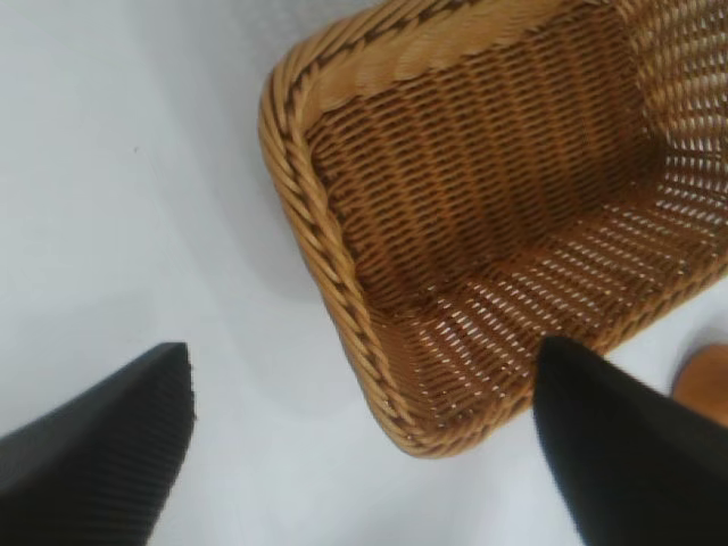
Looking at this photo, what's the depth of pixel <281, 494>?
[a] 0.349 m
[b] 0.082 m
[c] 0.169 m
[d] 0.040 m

a

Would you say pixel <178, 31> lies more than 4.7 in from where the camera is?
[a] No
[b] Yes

b

